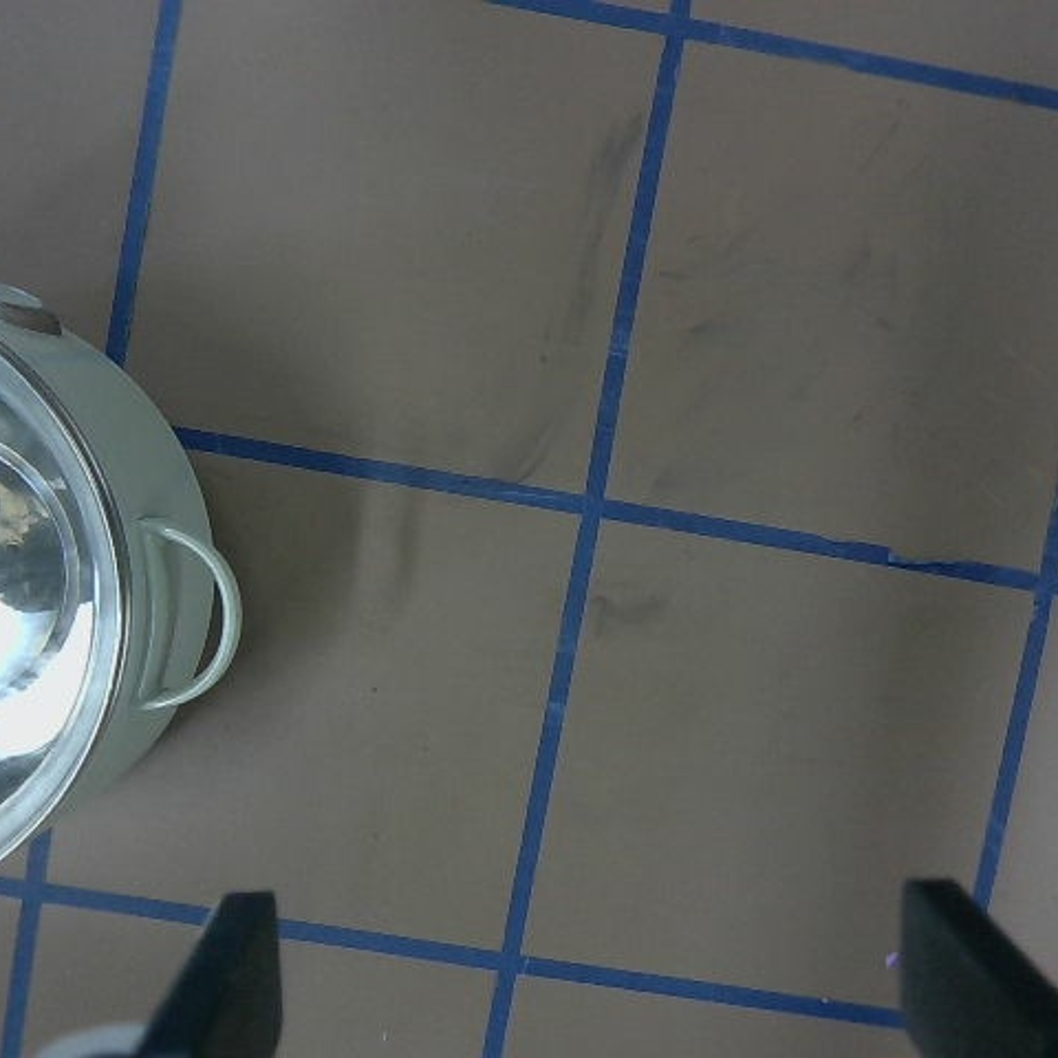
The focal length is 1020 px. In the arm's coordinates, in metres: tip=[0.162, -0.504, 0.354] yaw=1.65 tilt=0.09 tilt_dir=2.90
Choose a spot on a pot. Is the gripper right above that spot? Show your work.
Pot: pixel (159, 664)
Spot straight below the gripper: (512, 640)
Error right in the picture ≈ -0.141 m
Error up in the picture ≈ 0.006 m (measured parallel to the ground, though from here the point appears below the landing spot)
Picture right, in the arm's axes = (cos(yaw), sin(yaw)) = (cos(1.65), sin(1.65)) = (-0.079, 0.997)
Picture up, in the arm's axes = (-sin(yaw), cos(yaw)) = (-0.997, -0.079)
Move = error right · picture right + error up · picture up = -0.141 · (-0.079, 0.997) + 0.006 · (-0.997, -0.079) = (0.005, -0.141) m
New position = tip + move = (0.162, -0.504) + (0.005, -0.141) = (0.167, -0.645) m
Length of the move = √(0.005² + (-0.141)²) = 0.141 m
Lined up (within 0.02 m)? 0.141 ≥ 0.02, so no
